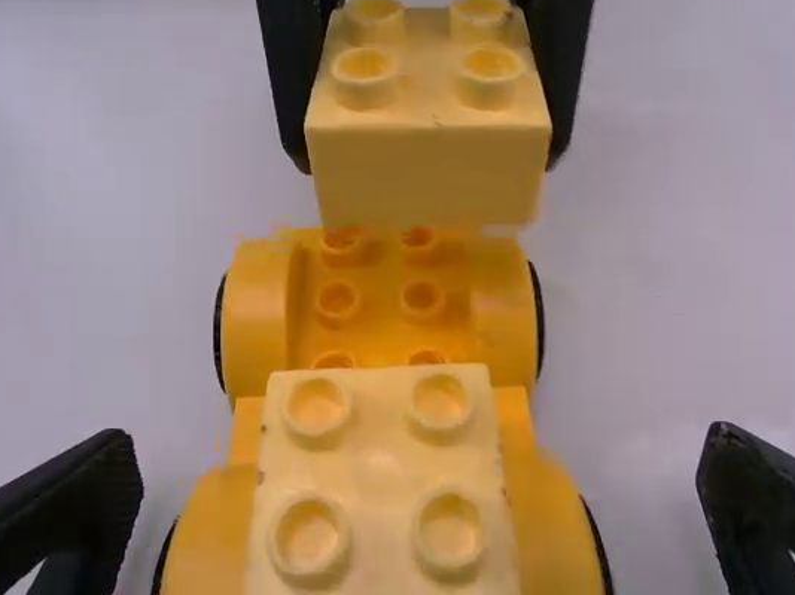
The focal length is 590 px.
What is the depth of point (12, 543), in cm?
6.7
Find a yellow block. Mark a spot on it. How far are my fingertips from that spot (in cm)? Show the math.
Where the fingertips would meet: at (416, 458), depth ~ 9.5 cm
Yellow block: at (419, 296), depth ~ 11.3 cm
Ahead = object depth - fingertip depth = 11.3 - 9.5 = 1.8 cm
Right of the fingertips ~ 0.1 cm
Down from the fingertips ~ -2.5 cm
Total distance = sqrt(ahead**2 + right**2 + down**2) = sqrt(1.8**2 + 0.1**2 + (-2.5)**2) = 3.1 cm
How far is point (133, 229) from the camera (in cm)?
15.8
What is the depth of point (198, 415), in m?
0.122
